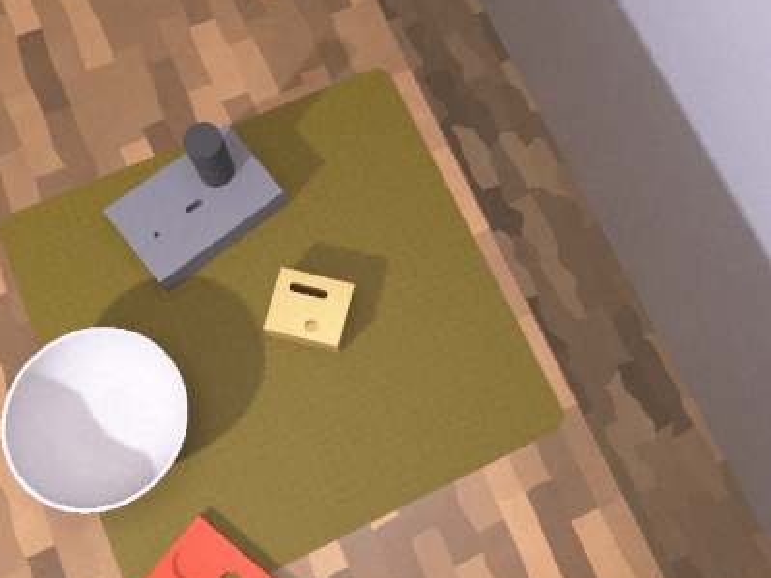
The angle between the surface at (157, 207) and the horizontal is 0°.
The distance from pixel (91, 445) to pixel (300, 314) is 19.4 centimeters.
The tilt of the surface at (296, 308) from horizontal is 0°.
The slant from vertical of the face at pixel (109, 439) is 90°.
